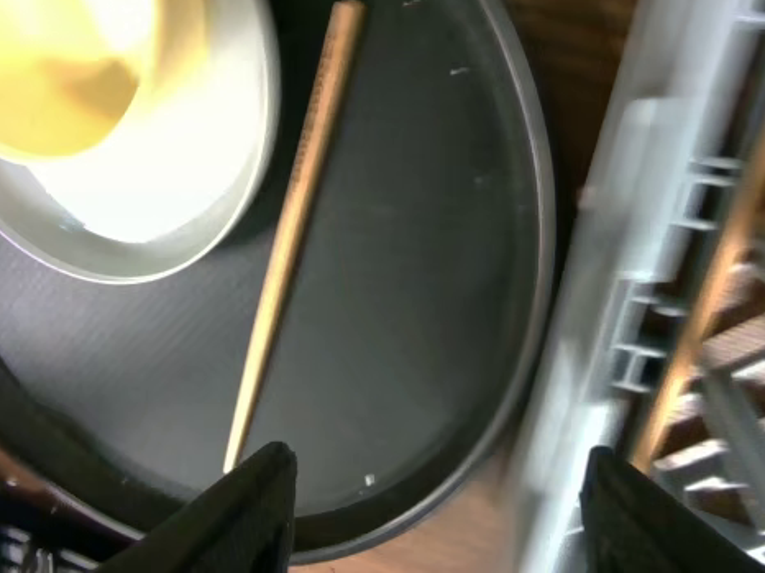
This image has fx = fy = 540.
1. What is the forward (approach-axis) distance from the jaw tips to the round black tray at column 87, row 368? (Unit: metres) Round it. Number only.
0.18
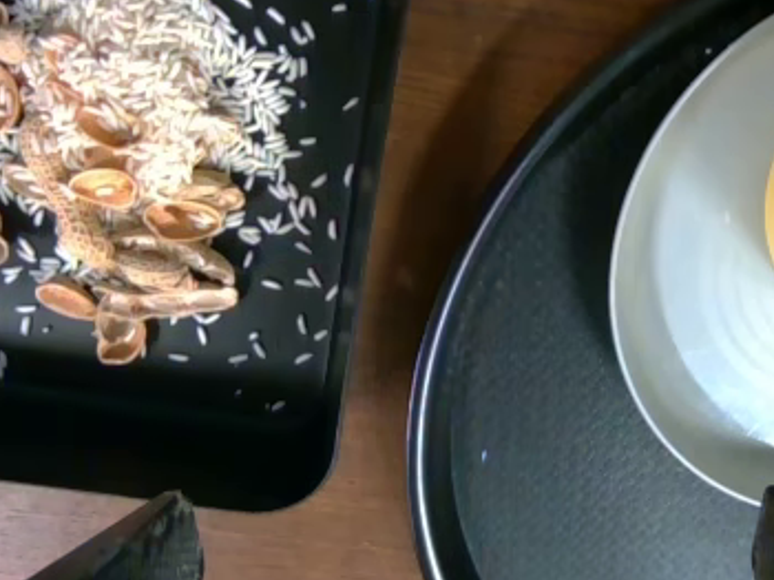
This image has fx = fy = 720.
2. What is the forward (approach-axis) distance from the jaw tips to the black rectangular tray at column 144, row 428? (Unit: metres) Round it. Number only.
0.13
